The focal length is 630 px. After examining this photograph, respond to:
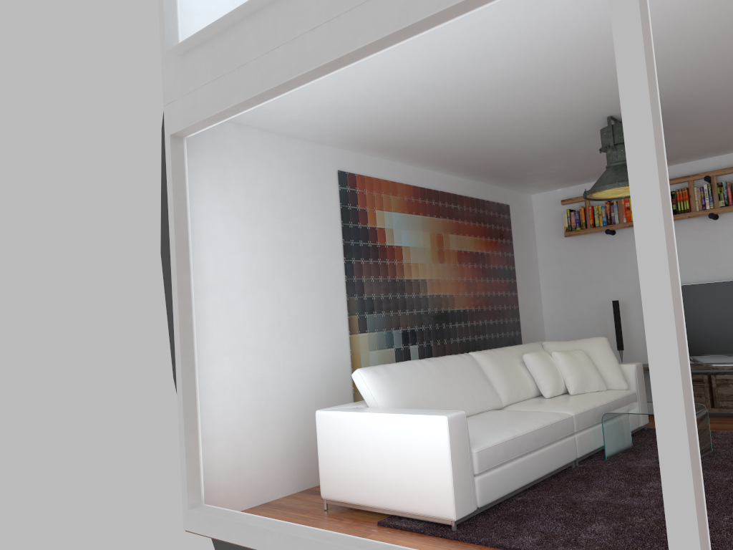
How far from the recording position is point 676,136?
5.41 m

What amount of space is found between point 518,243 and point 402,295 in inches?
90.4

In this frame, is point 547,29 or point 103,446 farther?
point 103,446

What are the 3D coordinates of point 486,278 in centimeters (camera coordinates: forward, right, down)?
(651, 123, 4)

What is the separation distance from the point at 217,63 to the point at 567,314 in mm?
5124

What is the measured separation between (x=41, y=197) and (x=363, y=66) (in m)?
2.77

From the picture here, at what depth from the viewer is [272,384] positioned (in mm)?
4258

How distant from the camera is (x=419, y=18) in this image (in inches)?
97.6

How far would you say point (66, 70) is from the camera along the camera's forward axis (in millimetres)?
4859

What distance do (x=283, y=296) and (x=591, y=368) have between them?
2680 millimetres

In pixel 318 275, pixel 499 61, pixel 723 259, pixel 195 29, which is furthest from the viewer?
pixel 723 259

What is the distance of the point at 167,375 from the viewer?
17.7 feet

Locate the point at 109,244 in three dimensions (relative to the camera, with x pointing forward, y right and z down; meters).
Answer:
(5.20, -2.10, -0.25)

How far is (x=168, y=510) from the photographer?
16.1ft

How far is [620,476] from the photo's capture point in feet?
13.2

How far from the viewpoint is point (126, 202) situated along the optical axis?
210 inches

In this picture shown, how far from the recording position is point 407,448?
3411 mm

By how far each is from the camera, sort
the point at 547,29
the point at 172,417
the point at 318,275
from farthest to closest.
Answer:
the point at 172,417, the point at 318,275, the point at 547,29

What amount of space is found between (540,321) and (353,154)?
3408 mm

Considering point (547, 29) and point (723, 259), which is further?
point (723, 259)

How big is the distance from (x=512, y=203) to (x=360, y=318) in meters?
2.98

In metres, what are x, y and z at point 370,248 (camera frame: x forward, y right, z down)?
(5.17, 0.03, -0.21)
